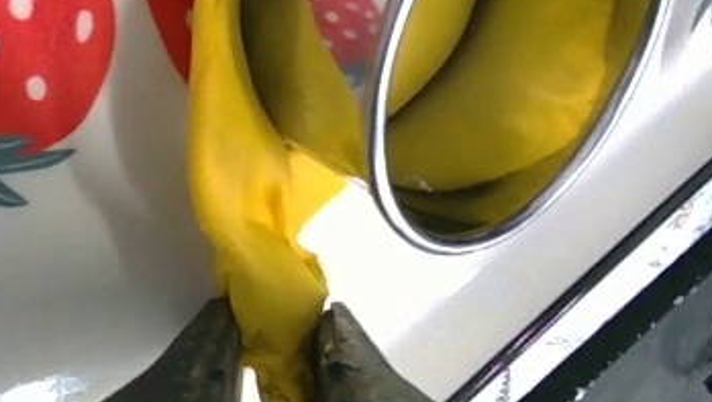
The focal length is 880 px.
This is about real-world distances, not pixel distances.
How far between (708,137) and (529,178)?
0.475 feet

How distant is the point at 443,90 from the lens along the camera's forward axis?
0.151m

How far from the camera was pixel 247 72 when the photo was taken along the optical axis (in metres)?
0.123

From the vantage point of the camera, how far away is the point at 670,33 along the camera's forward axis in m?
0.219

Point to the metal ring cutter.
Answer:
(384, 15)

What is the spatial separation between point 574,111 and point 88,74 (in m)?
0.076

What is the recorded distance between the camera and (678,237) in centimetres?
28.9

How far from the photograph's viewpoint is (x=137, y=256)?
12.9cm

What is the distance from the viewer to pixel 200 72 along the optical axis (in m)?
0.115

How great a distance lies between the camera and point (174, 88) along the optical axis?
12.1cm

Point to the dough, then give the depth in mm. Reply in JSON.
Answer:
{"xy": [223, 15], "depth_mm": 113}

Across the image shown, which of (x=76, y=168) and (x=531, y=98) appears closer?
(x=76, y=168)

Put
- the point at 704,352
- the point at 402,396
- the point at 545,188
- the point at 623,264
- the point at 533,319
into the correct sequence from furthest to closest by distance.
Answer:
1. the point at 704,352
2. the point at 623,264
3. the point at 533,319
4. the point at 545,188
5. the point at 402,396

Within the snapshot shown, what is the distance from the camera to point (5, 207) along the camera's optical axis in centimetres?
11.0

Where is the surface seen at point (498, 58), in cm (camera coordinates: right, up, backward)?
(2.3, 2.4, -14.8)

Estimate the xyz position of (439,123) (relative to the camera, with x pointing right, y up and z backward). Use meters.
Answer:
(0.014, 0.013, -0.149)

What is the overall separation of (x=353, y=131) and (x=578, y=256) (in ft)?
0.472

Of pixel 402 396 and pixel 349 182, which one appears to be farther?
pixel 349 182

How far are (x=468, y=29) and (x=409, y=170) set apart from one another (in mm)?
27
